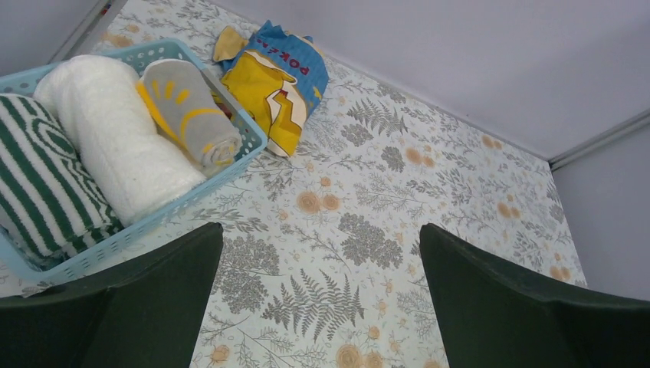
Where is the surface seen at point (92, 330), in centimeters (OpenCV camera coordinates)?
(-4.8, 3.0, 6.7)

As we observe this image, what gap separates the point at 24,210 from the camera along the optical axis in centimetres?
30.2

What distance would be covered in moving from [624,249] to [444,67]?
615mm

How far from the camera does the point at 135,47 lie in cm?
44.0

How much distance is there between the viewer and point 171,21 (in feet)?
1.922

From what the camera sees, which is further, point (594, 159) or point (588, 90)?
point (594, 159)

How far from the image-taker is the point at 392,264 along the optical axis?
55.8 centimetres

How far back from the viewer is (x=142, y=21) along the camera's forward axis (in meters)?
0.559

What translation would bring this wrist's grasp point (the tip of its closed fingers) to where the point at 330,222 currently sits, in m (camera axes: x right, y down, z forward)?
(0.010, 0.039, 0.392)

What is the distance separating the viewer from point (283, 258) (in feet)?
1.569

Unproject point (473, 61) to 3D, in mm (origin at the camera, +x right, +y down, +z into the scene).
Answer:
(330, -281, 736)

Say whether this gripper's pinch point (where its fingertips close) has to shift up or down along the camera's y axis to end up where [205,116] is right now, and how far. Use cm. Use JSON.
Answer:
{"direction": "up", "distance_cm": 10.2}

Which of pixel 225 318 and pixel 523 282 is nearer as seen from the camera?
pixel 523 282

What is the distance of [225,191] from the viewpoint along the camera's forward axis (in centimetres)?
48.6

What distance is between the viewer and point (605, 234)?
0.828 metres

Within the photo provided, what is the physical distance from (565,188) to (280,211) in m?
0.891

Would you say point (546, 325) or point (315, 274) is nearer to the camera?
point (546, 325)

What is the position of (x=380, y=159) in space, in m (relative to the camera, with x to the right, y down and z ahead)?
(0.108, -0.056, 0.661)

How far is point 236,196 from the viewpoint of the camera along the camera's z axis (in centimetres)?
48.9

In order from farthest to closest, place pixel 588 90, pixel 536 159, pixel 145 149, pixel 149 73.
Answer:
1. pixel 536 159
2. pixel 588 90
3. pixel 149 73
4. pixel 145 149

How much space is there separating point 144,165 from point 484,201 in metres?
0.687

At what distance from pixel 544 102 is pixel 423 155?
37.4 cm

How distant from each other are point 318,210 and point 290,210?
50 millimetres

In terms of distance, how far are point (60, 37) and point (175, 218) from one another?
324mm

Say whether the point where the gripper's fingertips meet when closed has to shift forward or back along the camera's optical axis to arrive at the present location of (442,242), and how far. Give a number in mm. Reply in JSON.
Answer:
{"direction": "back", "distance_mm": 27}

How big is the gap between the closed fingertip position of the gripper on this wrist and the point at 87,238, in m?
0.299

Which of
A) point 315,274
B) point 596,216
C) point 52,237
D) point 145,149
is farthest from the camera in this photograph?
point 596,216
